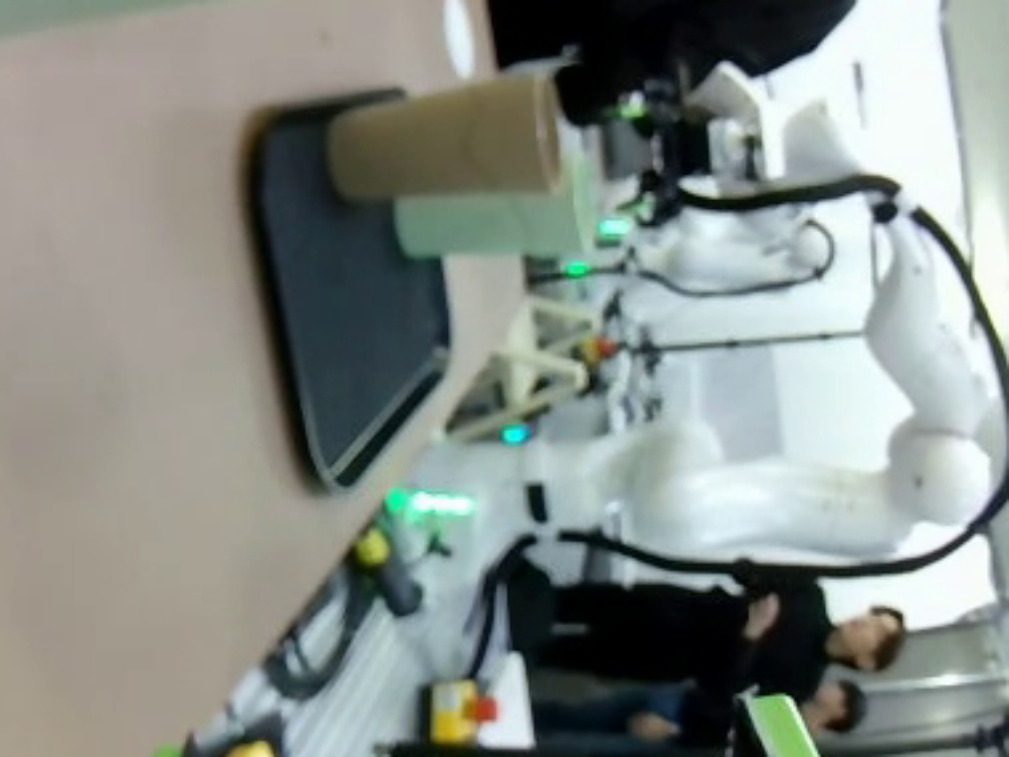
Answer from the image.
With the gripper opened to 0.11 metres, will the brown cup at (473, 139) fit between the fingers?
Yes.

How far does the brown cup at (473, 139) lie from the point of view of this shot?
It's about 559 millimetres away.

